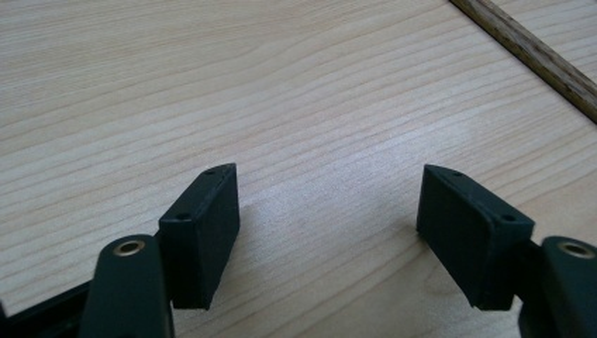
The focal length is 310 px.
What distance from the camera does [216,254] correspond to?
0.07 m

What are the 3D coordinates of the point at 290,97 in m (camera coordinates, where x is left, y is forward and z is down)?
(0.004, 0.138, -0.032)

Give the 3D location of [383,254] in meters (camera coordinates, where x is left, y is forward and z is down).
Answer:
(-0.029, 0.104, 0.029)

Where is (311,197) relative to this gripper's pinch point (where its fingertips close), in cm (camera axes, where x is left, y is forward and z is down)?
(0.5, 0.1, 0.3)

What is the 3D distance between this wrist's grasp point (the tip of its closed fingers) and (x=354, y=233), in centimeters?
1.9

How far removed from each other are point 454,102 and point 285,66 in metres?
0.08

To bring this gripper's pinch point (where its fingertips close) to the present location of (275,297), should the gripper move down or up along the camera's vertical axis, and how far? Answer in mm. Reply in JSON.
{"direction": "down", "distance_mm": 33}

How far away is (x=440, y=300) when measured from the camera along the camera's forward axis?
9.7cm

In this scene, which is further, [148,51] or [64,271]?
[148,51]

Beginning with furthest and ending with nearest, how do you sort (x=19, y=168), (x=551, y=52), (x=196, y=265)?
1. (x=551, y=52)
2. (x=19, y=168)
3. (x=196, y=265)

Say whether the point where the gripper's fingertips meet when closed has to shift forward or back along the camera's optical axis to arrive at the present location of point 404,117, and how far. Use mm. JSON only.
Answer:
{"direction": "forward", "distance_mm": 21}

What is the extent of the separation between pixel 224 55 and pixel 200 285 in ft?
0.39

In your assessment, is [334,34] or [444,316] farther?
[334,34]

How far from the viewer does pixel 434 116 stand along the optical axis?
0.14 metres

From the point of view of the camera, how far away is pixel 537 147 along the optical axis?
0.13 m

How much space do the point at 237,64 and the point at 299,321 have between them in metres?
0.12

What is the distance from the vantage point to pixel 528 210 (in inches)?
4.46

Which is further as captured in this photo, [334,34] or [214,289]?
[334,34]

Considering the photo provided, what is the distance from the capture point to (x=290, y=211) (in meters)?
0.11

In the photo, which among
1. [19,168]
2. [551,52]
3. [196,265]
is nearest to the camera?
[196,265]

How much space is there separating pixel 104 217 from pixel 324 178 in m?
0.08

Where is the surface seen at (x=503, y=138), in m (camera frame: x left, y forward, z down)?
(-0.087, 0.129, -0.013)

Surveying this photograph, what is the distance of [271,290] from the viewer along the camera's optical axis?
0.320 ft

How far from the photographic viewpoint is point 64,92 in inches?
5.40

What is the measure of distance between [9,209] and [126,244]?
8.0cm

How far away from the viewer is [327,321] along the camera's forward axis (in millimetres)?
94
